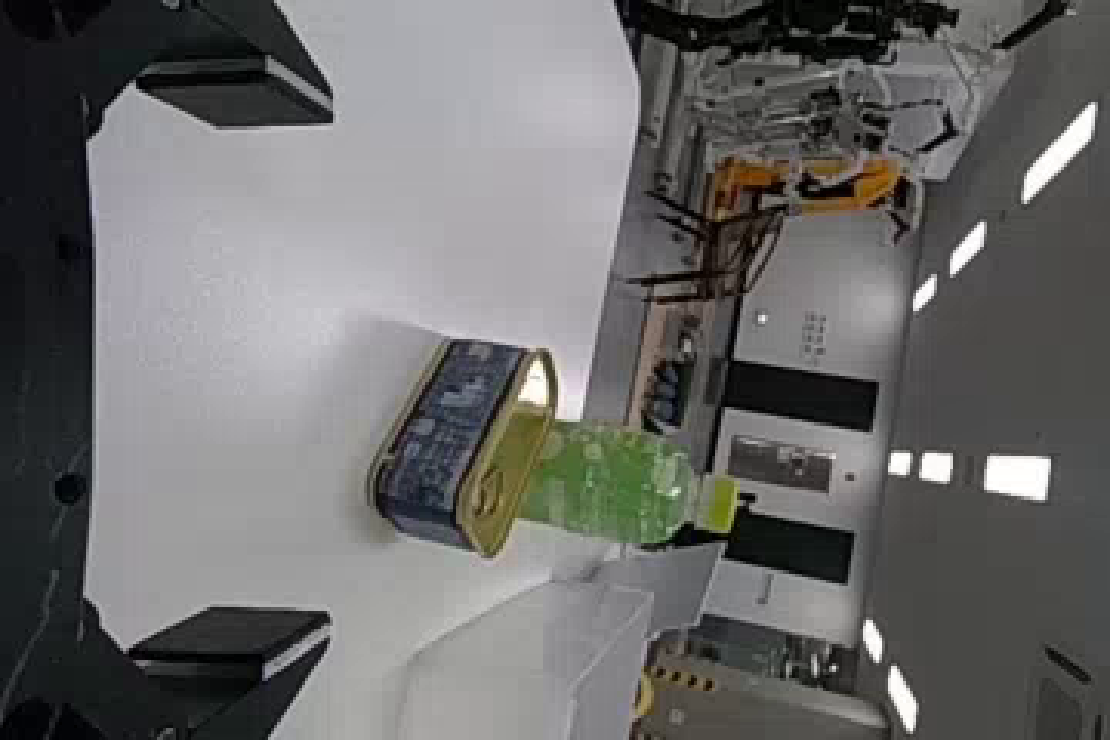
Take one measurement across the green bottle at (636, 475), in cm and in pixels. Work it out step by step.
True size ≈ 5.7 cm
Edge pixels: (620, 540), (647, 436)
Size in the image = √((647 - 620)² + (540 - 436)²) = 107 px
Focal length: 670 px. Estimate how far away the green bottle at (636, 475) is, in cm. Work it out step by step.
Depth = focal length × true size / size in the image = 670 × 5.7 / 107 = 35.7 cm
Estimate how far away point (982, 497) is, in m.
5.608
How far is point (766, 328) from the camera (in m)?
11.048
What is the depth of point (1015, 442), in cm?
507.0
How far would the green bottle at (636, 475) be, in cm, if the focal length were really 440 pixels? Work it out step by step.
Depth = focal length × true size / size in the image = 440 × 5.7 / 107 = 23.4 cm
